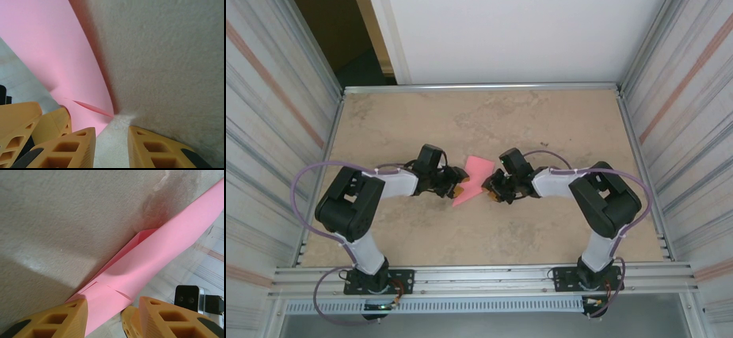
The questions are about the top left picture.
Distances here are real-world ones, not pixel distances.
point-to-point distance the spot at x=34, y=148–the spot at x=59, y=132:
9 cm
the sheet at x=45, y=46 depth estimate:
11 cm
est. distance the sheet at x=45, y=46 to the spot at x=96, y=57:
6 cm
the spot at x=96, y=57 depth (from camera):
8 cm
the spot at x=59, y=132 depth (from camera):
15 cm
